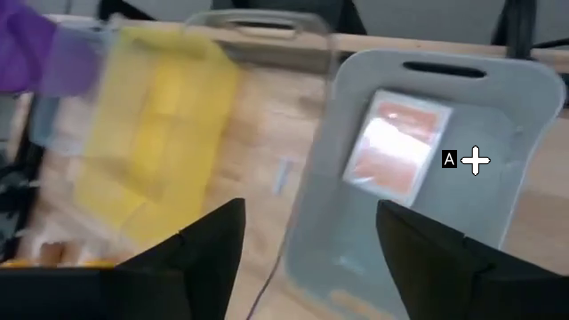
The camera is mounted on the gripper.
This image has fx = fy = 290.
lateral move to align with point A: 14.9 centimeters to the right
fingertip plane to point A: 12.9 centimeters
